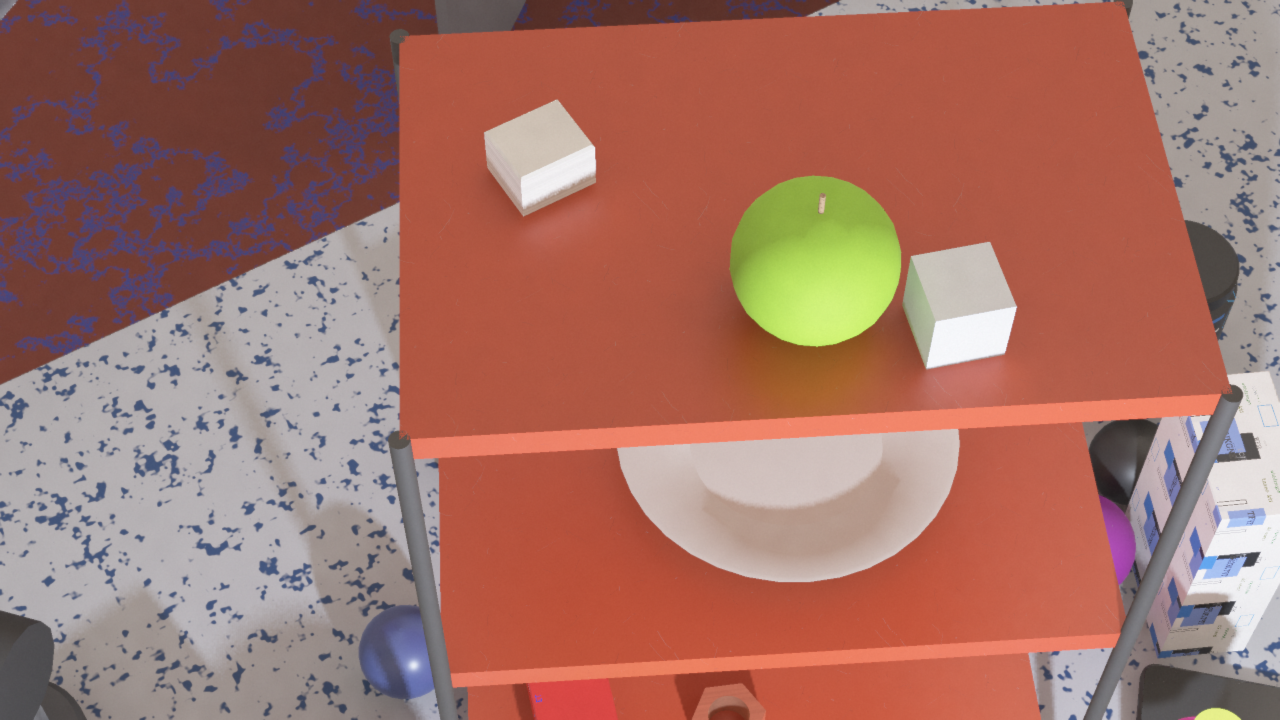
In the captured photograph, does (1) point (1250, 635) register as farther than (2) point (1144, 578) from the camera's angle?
Yes

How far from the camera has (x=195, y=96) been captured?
251.7 cm

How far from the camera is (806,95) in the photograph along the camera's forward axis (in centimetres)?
93.8

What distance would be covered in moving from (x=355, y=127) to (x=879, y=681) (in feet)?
4.66

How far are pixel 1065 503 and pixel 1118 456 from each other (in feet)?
0.80

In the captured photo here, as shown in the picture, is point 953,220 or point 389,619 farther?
point 389,619

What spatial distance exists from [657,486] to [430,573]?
0.17 metres

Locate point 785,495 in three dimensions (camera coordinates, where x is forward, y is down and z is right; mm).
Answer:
(1063, 70, 75)

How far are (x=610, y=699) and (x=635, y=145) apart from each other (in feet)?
1.36

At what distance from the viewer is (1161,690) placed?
4.094 ft

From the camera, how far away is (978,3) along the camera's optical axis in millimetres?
1588

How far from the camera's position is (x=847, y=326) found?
0.82 meters

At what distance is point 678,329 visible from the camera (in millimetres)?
864

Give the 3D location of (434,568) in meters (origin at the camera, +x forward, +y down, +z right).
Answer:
(1.305, 0.133, -0.131)

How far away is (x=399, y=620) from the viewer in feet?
4.01

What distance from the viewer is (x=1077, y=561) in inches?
41.16

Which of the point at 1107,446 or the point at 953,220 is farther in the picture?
the point at 1107,446

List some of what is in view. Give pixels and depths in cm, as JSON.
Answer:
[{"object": "ball", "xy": [396, 653], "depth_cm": 121.2}, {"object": "block", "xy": [540, 157], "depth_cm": 88.3}]
